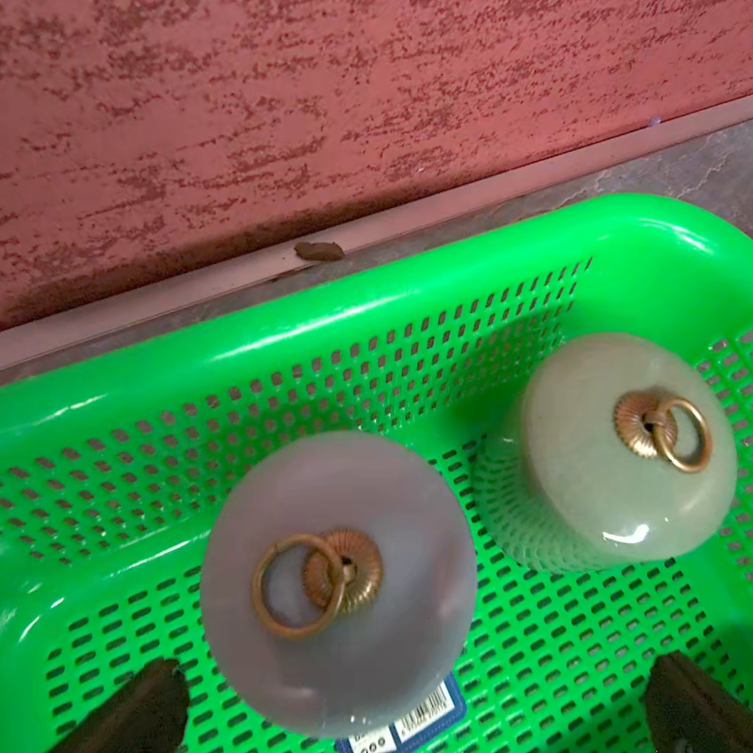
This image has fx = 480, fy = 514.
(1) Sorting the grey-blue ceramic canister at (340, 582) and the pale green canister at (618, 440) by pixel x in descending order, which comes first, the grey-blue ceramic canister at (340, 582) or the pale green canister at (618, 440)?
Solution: the pale green canister
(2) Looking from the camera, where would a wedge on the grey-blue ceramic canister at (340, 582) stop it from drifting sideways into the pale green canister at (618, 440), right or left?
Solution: right
